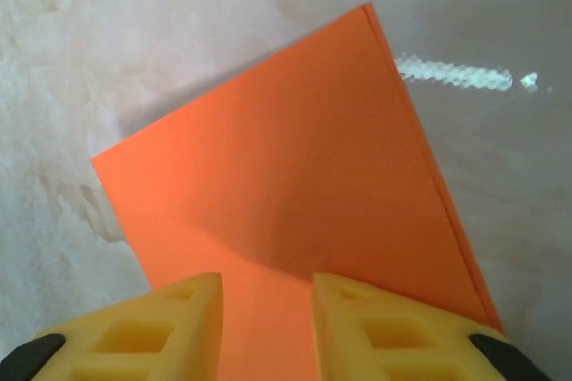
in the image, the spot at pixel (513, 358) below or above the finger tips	below
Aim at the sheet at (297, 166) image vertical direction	up
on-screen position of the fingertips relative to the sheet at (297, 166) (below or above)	below
